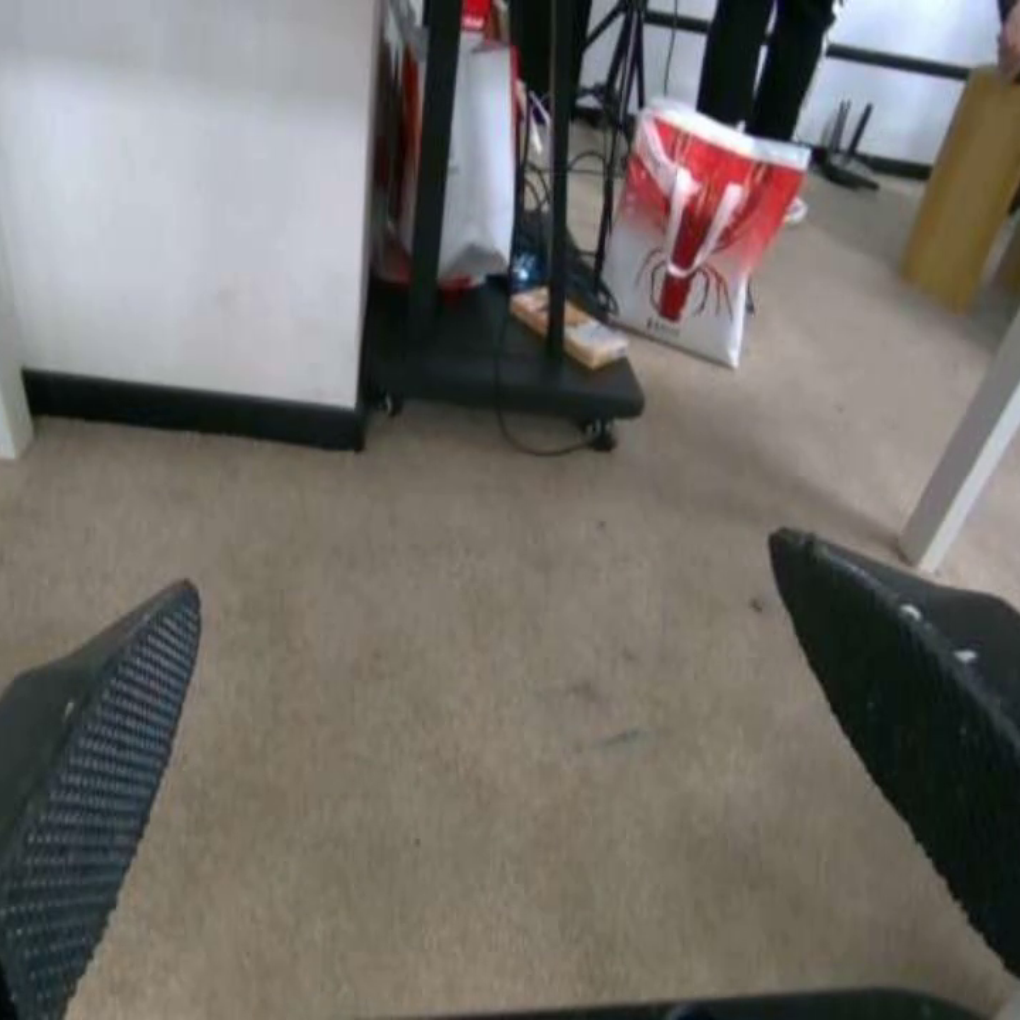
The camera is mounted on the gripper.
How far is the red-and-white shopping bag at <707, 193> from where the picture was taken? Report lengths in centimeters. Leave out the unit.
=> 117.4
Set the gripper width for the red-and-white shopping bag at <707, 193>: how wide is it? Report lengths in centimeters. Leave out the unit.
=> 25.1
